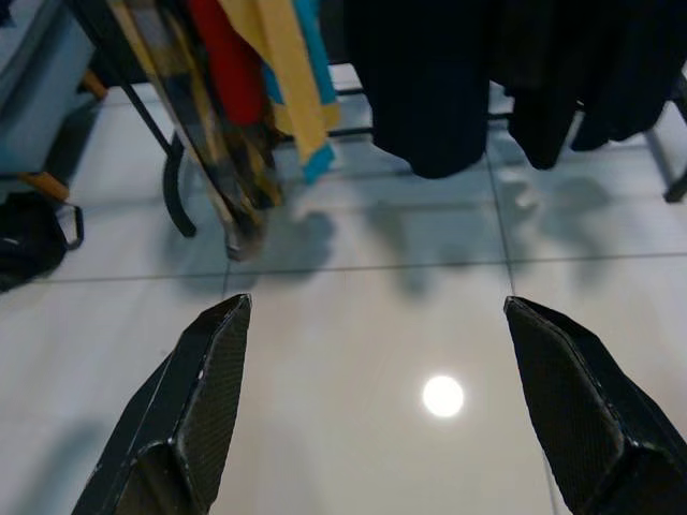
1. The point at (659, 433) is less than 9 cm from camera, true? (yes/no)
yes
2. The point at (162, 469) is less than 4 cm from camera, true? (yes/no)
no
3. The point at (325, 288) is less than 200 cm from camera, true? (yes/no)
yes
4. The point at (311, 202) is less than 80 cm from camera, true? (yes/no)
no
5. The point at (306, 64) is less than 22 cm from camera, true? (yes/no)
no
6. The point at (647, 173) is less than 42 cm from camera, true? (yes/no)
no
